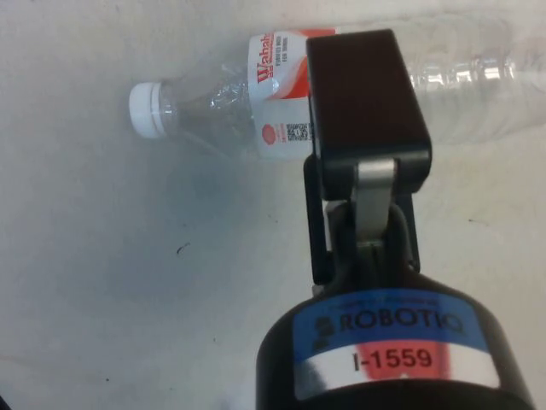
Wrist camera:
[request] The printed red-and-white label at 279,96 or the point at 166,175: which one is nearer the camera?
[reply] The printed red-and-white label at 279,96, by the look of it.
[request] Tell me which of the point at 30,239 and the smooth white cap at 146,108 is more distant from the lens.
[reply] Looks like the point at 30,239.
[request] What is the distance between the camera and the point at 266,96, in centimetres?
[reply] It's about 26.6 centimetres away.
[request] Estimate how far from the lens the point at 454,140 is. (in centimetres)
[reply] 28.2 centimetres or so.
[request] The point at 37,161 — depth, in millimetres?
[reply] Depth: 355 millimetres.
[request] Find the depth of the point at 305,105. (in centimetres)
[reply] 26.7 centimetres or so.
